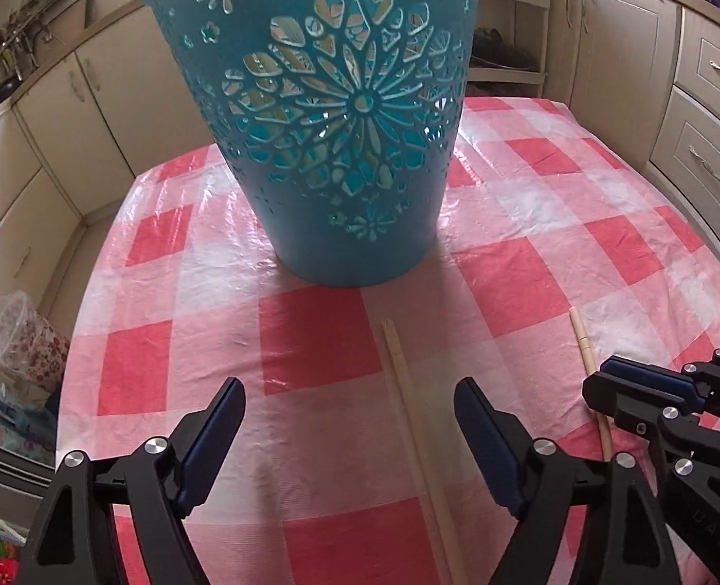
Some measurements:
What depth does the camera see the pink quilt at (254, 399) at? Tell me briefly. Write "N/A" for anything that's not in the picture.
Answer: N/A
